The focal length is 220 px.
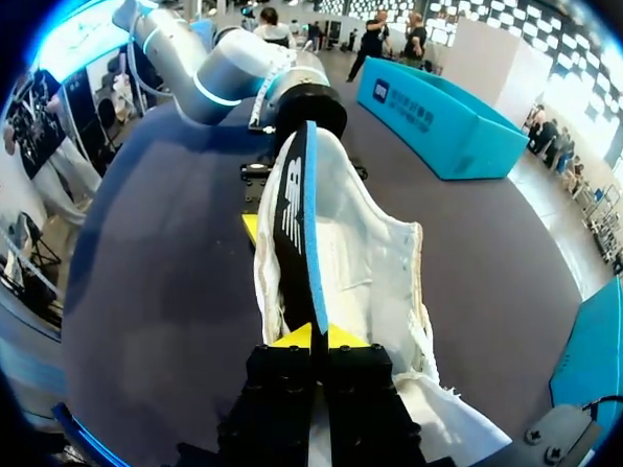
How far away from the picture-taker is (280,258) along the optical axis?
12.7 centimetres

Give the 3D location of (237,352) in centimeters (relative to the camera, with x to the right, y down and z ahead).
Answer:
(-6.4, 10.1, 16.1)

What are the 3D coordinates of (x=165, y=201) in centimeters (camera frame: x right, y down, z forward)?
(-20.6, -4.8, 26.0)

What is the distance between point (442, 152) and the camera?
0.317m

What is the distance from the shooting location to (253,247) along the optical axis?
22.7 centimetres

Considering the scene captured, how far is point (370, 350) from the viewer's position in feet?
0.261

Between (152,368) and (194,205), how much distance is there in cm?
20.2

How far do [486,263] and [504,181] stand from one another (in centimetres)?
35.0

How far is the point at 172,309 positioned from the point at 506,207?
58.0cm

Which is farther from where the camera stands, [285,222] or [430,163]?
[430,163]

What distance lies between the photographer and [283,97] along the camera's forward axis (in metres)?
0.178

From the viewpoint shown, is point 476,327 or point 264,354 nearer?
point 264,354

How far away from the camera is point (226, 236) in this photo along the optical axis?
9.13 inches

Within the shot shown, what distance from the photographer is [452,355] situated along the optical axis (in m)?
0.164

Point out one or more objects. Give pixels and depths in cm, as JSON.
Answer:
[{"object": "black insole", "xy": [293, 228], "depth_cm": 11.7}]

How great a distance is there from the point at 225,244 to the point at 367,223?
152 mm

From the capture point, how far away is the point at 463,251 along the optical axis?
0.246m

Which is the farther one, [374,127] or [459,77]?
[459,77]
